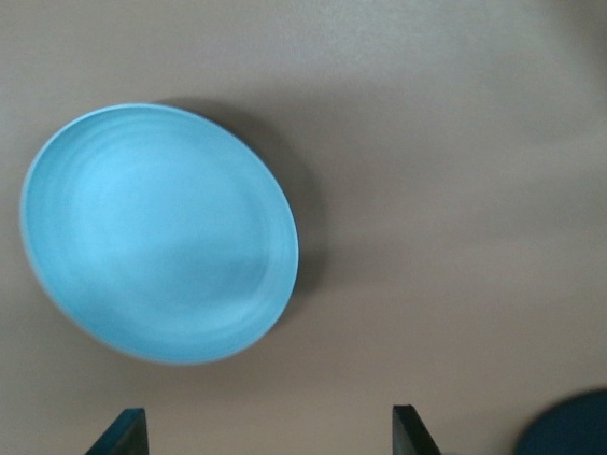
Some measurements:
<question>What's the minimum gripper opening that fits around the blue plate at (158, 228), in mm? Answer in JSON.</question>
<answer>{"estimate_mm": 203}</answer>
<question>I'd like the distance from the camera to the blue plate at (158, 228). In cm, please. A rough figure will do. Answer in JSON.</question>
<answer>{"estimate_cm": 31}</answer>
